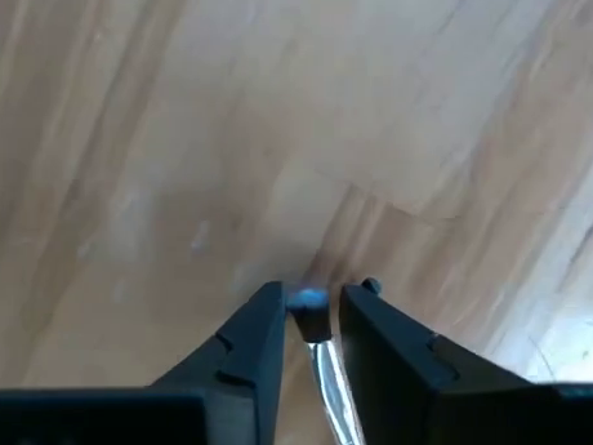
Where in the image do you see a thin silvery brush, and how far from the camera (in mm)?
[315,332], 105 mm

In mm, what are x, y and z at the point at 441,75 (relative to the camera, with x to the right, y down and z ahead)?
(34, -35, 101)

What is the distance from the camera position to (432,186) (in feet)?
0.35

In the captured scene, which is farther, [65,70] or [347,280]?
[347,280]

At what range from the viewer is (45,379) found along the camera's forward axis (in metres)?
0.10

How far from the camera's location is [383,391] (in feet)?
0.25

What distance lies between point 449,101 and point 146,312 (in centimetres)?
8.9

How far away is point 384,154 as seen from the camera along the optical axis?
4.03 inches

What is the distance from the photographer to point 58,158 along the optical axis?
0.291 feet

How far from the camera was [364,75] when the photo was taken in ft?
0.32

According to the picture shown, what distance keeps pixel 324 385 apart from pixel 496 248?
0.06 metres

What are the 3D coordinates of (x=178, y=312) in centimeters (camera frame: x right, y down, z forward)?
(-2.9, 2.2, 10.0)

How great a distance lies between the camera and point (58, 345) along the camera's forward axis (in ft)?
0.32

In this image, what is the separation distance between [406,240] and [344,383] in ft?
0.13

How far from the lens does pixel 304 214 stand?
4.00 inches

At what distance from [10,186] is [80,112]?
0.02m
